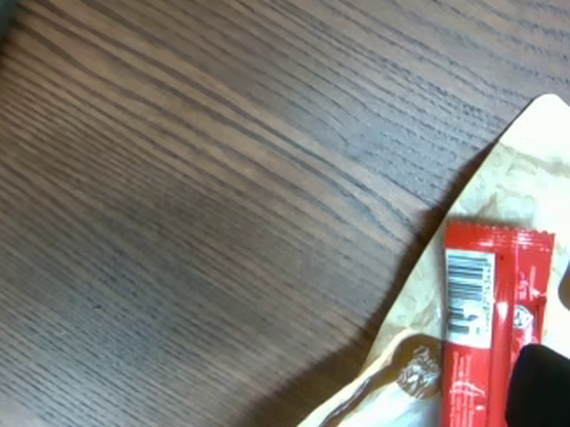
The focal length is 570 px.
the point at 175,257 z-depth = 0.227 metres
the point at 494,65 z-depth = 0.225 metres
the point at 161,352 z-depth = 0.233 metres
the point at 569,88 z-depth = 0.228 metres
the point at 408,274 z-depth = 0.235 metres
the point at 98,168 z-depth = 0.220 metres
